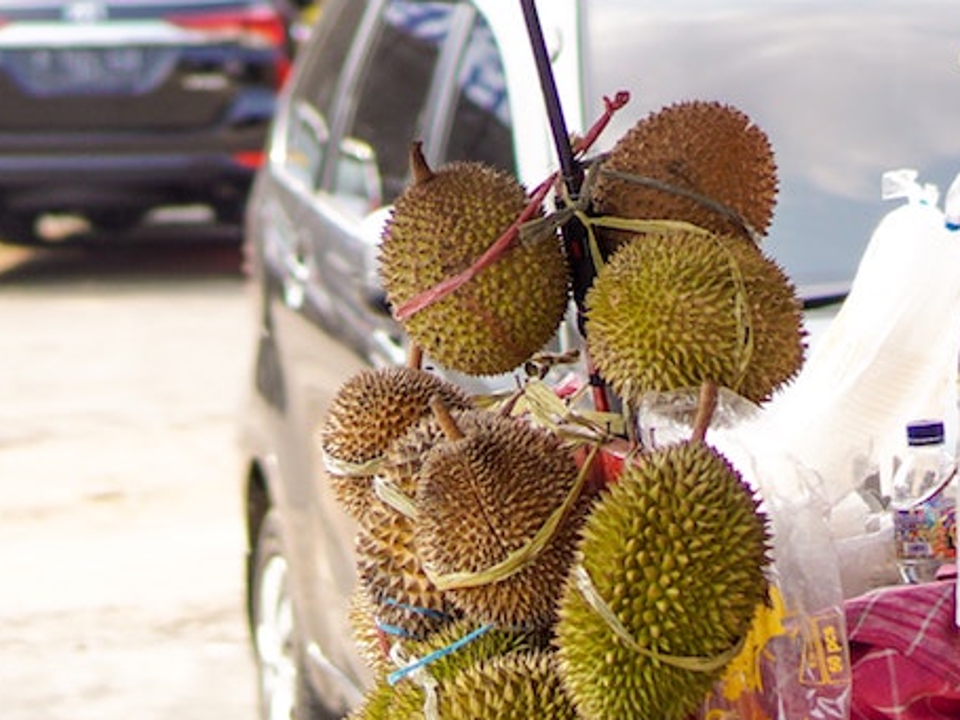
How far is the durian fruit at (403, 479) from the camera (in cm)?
249.2
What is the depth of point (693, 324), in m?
2.381
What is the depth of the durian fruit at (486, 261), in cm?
256.1
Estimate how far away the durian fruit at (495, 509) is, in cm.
238.3
